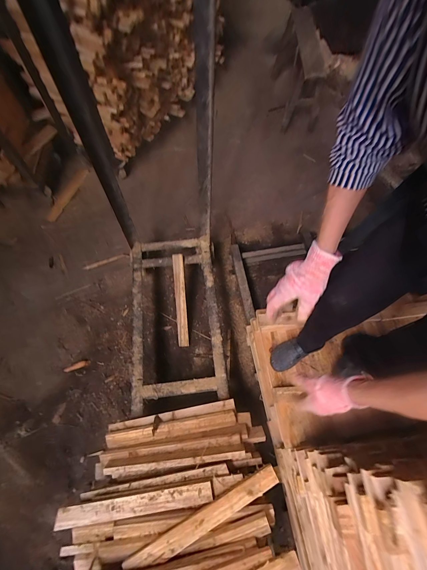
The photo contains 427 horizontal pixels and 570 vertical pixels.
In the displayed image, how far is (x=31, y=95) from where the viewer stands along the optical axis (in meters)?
1.637

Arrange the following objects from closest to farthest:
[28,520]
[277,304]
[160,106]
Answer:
[277,304] < [28,520] < [160,106]

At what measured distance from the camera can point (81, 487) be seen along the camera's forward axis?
1124 millimetres

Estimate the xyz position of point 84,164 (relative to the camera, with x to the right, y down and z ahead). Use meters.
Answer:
(-0.995, -0.933, 1.994)

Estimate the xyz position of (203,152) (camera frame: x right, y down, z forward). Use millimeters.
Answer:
(-35, -489, 950)

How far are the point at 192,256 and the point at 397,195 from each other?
3.251ft

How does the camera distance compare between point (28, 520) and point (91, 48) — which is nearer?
point (28, 520)

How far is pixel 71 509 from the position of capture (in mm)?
777

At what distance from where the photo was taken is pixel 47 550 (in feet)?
3.306

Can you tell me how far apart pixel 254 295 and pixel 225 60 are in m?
1.960

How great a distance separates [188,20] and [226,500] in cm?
249.0

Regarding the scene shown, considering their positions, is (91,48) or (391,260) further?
(91,48)

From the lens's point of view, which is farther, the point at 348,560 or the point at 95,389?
the point at 95,389

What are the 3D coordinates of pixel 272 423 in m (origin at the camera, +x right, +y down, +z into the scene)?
(0.230, 0.542, 1.007)

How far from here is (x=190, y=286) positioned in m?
1.521

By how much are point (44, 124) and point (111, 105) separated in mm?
674

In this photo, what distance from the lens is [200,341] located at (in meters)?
1.378

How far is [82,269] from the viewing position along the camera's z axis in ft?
5.240

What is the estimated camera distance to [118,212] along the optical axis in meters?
1.204

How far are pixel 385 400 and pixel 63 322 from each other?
149.9cm

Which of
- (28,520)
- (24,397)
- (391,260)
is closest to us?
(391,260)

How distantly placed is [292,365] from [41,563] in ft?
4.025

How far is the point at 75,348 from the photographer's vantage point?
137.1cm
